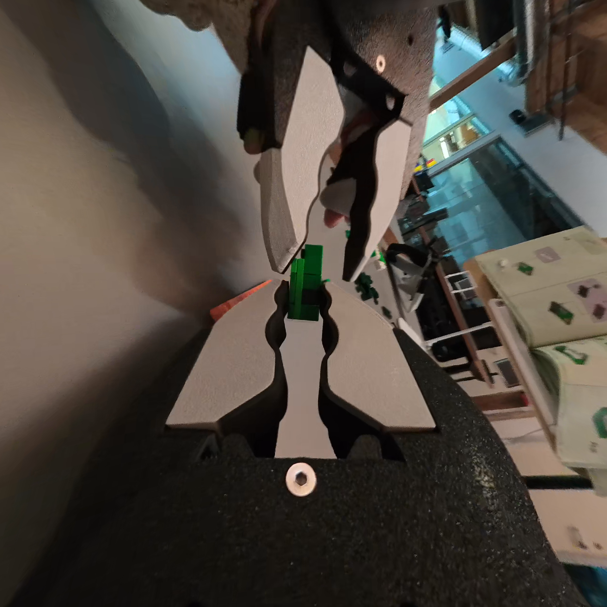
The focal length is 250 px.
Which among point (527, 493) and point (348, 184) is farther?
point (348, 184)

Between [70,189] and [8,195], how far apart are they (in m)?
0.02

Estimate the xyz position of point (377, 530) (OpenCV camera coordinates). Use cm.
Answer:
(1.3, 3.8, 4.3)

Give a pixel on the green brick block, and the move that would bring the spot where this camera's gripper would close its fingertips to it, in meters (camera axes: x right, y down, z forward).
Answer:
(303, 291), offset (0.000, 0.003, -0.012)

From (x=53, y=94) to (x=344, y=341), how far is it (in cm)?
17.0

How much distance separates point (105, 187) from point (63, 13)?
10.6 cm

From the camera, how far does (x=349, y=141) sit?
0.527ft

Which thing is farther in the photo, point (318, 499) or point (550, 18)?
point (550, 18)

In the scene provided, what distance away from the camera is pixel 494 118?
491.8cm

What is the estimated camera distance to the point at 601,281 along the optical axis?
15.48 inches

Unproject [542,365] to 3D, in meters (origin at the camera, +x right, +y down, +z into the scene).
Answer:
(0.360, 0.094, 0.384)

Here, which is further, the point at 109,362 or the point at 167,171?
the point at 167,171

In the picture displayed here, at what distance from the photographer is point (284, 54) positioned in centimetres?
9.9

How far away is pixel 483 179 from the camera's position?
4.69 metres

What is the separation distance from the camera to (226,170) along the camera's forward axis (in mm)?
207

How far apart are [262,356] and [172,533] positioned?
46 mm

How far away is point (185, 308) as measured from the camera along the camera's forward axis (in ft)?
0.43

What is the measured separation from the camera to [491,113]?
16.387ft
